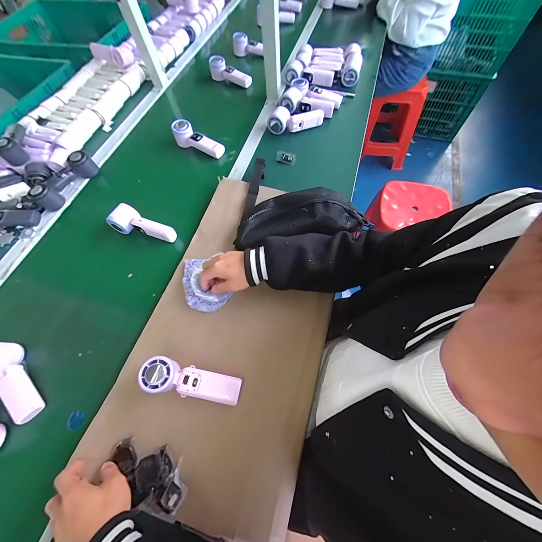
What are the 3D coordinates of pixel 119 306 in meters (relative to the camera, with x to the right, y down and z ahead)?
(-0.329, 0.076, 0.526)

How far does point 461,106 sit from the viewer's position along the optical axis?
1.62 meters

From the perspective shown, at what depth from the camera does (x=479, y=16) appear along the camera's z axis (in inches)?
50.55

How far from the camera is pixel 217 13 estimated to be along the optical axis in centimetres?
108.4

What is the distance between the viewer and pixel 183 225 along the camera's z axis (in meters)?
0.89

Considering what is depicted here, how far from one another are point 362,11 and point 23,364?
1.73 meters

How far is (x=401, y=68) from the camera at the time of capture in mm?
1184

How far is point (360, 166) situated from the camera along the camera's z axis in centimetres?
157.0

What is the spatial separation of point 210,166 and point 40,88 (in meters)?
0.70

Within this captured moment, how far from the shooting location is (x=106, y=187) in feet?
2.44

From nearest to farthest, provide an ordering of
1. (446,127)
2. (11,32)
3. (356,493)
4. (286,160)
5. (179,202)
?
1. (356,493)
2. (286,160)
3. (179,202)
4. (11,32)
5. (446,127)

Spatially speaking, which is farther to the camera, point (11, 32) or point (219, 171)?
point (11, 32)

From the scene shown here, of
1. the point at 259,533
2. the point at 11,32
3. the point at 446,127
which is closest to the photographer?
the point at 259,533

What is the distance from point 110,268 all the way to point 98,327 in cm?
14.2

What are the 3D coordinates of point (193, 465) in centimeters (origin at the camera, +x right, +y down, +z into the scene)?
(-12.5, 31.5, 39.4)

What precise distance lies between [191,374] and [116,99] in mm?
947

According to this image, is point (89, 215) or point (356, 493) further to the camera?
point (89, 215)

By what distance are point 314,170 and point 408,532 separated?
36.50 inches

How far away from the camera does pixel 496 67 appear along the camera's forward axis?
1420 millimetres

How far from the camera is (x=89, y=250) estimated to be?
2.294 ft

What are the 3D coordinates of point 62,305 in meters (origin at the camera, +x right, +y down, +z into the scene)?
(-0.461, 0.076, 0.539)

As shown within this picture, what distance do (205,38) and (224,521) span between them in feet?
5.10

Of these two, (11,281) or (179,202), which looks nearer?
(11,281)
